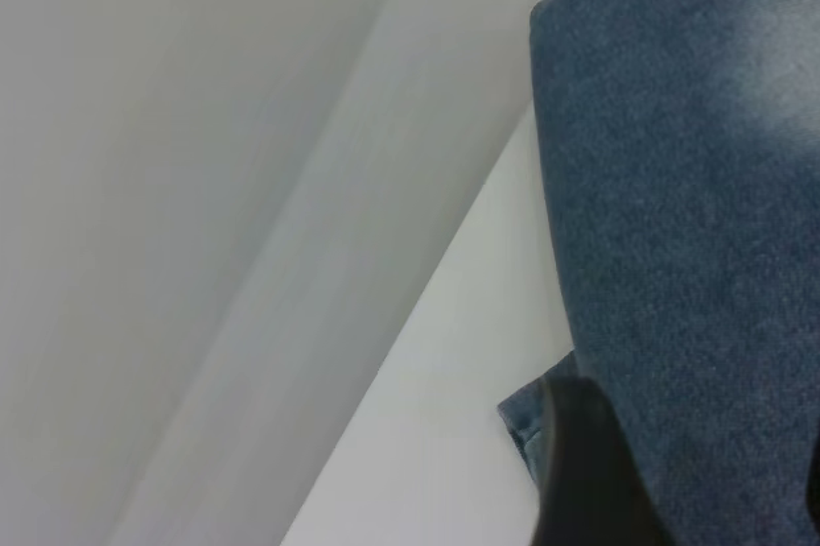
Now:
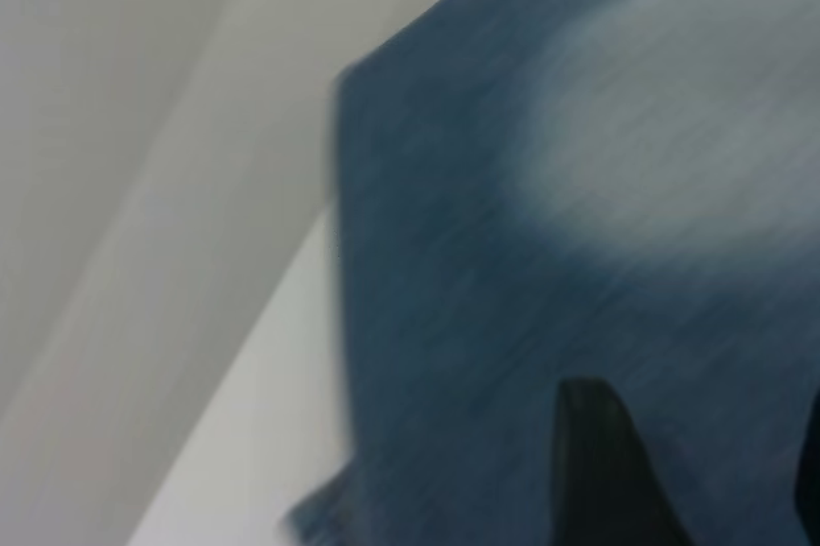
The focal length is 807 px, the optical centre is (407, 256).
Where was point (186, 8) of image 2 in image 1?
out of view
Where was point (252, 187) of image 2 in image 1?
[432, 125]
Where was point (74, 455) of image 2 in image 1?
[273, 372]
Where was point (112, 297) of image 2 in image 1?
[304, 229]
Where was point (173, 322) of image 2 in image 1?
[360, 251]
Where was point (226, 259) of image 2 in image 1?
[409, 192]
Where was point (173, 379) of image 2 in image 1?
[362, 303]
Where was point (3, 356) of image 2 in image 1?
[209, 282]
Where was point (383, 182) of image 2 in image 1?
[588, 103]
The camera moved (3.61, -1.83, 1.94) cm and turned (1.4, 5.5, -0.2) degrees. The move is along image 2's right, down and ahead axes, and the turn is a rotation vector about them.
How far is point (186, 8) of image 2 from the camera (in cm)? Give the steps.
Match in image 1: out of view, so can't triangulate
Depth by eye ≈ 28.4 cm
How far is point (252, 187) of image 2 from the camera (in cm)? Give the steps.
Match in image 1: (432, 125)
Lens distortion: small
Corrected for the turn = (432, 125) rotated by (-1.4, -5.5, 0.2) degrees = (355, 145)
Parallax in x = 355 - 252 = 103 px
Pixels from centre = 355 - 407 = -52 px
Depth = (focal length × move right - pixels from centre × move ahead) / parallax = (807 × 3.61 - (-52) × 1.94) / 103 = (2913.27 - (-100.88)) / 103 = 3014.15 / 103 = 29.3 cm
